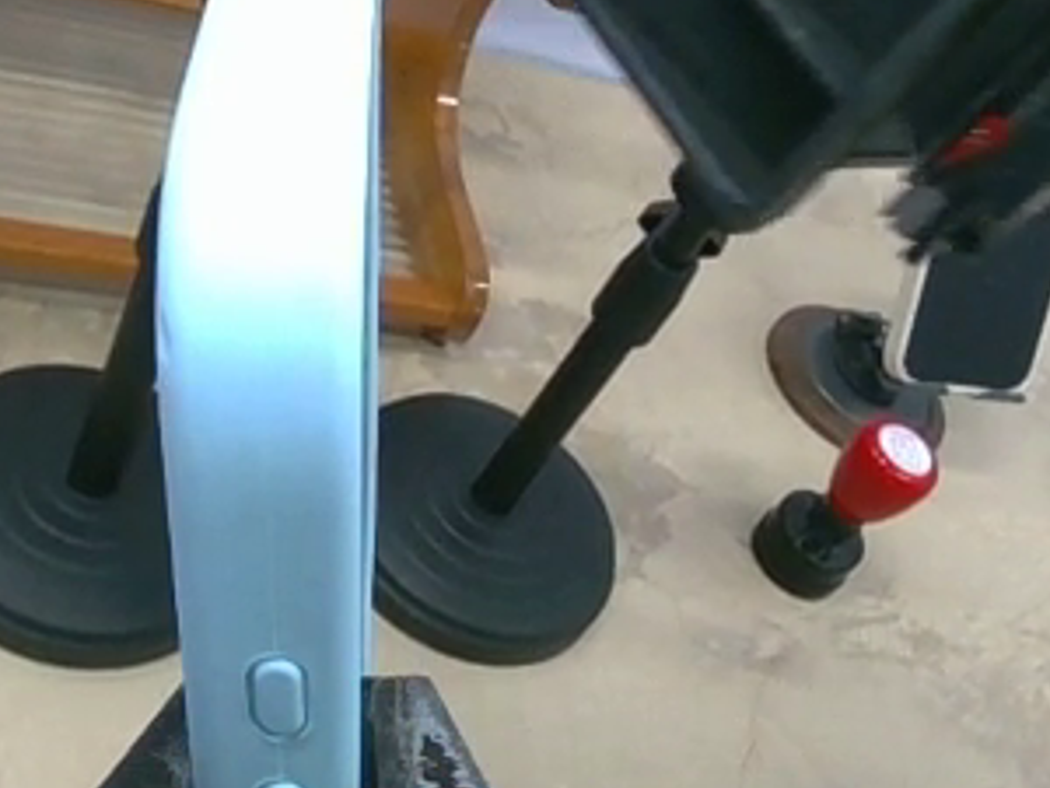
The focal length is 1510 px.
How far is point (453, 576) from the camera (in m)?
0.518
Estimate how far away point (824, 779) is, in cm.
54.9
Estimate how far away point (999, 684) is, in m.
0.617
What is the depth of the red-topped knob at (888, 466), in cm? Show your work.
Physical size ≈ 4.3 cm
Edge pixels: (839, 517), (920, 435)
Apparent size = √((920 − 839)² + (517 − 435)²) = 115 px
Depth = focal length × physical size / apparent size = 1510 × 4.3 / 115 = 56.5 cm
